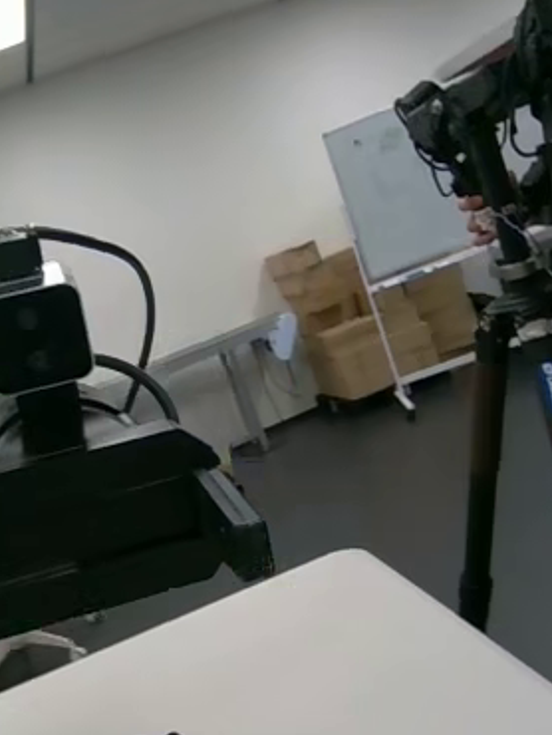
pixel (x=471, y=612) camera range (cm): 125.1
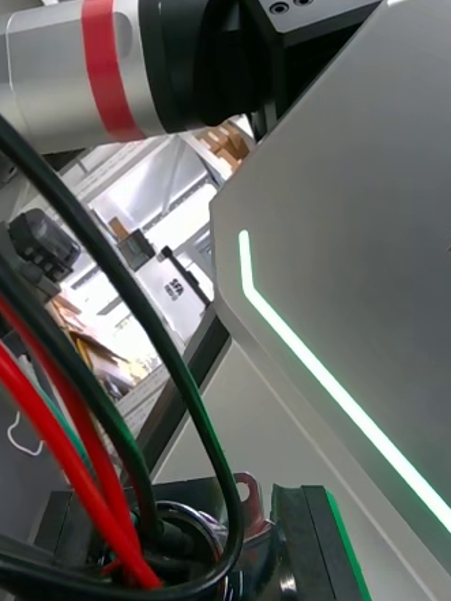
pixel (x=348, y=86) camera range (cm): 16.4
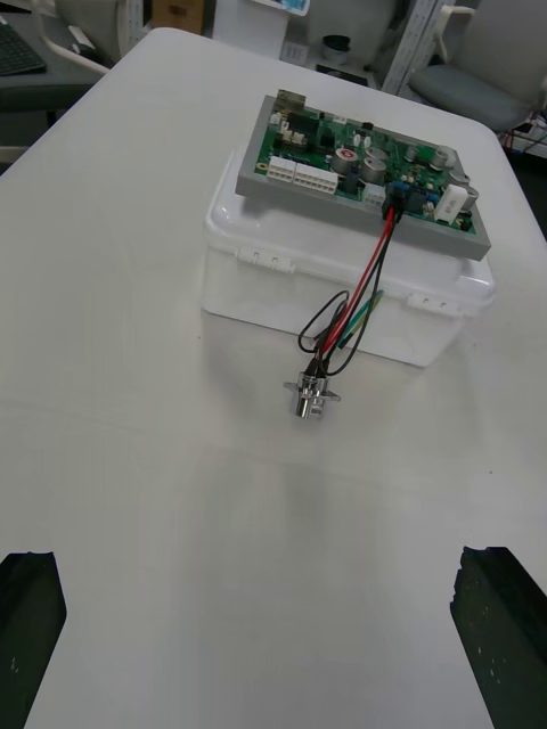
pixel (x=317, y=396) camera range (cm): 34.2
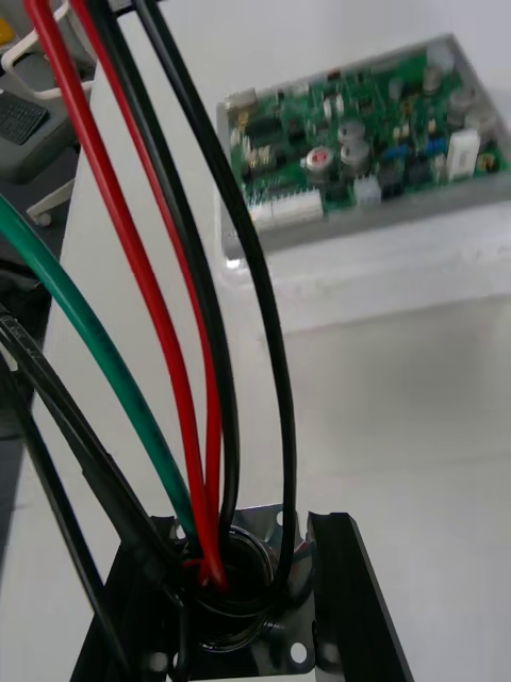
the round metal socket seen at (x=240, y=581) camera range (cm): 9.7
